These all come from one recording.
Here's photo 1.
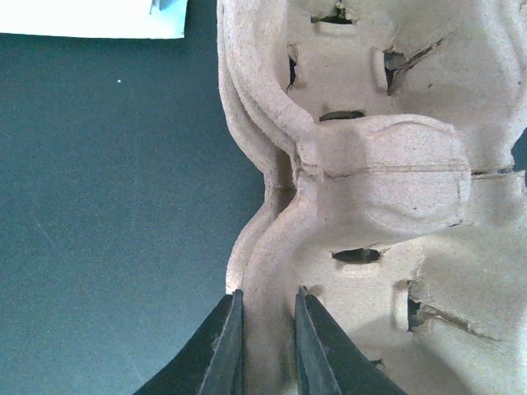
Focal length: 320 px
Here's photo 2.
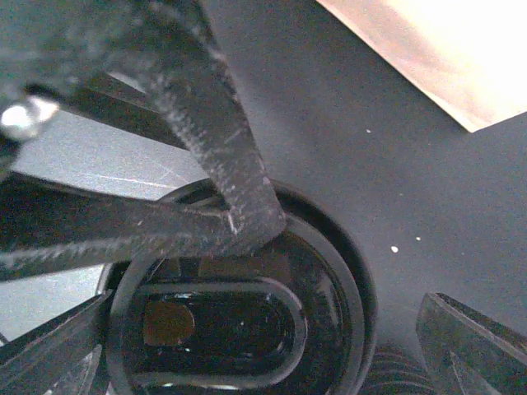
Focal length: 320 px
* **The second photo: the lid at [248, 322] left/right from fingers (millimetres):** left by 6
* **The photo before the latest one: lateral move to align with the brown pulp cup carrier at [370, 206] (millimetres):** right by 29
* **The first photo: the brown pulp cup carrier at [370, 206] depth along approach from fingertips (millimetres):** 12
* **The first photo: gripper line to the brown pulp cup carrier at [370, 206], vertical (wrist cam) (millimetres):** up by 29
